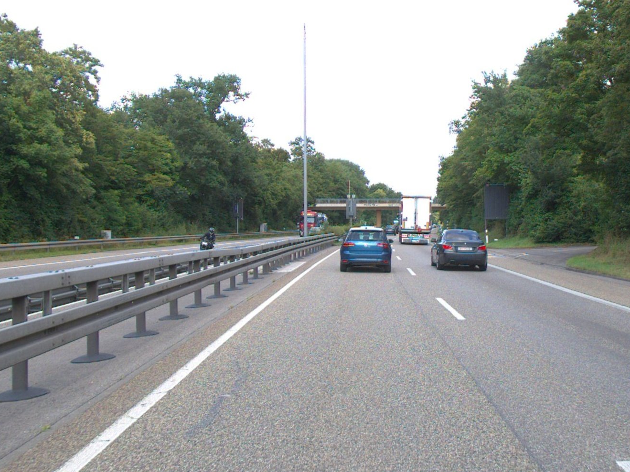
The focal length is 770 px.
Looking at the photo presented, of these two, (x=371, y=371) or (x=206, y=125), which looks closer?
(x=371, y=371)

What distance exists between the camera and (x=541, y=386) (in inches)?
294

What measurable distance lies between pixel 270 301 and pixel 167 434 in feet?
32.6

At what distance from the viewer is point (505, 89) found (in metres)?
68.4

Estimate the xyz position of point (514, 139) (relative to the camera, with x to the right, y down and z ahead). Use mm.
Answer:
(16015, -7425, 60790)

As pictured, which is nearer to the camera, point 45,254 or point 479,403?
point 479,403

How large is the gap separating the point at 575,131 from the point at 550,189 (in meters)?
15.3

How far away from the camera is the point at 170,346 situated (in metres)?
10.0

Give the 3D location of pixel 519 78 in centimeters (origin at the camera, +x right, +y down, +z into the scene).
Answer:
(1949, -1429, 7207)

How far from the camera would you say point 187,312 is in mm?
14323

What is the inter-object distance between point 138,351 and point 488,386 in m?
4.54

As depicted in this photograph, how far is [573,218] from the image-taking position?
49644 millimetres

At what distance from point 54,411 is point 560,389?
4.62m

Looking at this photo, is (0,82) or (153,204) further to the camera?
(153,204)

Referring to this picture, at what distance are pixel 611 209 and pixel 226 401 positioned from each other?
3351 centimetres

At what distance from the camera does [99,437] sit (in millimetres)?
5791

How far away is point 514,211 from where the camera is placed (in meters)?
61.6

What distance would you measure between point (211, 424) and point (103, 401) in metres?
1.30

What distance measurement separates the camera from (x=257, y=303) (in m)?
15.3

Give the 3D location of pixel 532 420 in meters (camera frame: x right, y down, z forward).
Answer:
(1.76, 1.43, 6.17)

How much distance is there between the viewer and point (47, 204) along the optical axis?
47.4 meters

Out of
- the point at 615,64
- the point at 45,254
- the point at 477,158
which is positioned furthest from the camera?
the point at 477,158

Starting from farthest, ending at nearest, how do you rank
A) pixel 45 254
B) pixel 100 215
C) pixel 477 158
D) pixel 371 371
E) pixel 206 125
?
1. pixel 206 125
2. pixel 477 158
3. pixel 100 215
4. pixel 45 254
5. pixel 371 371
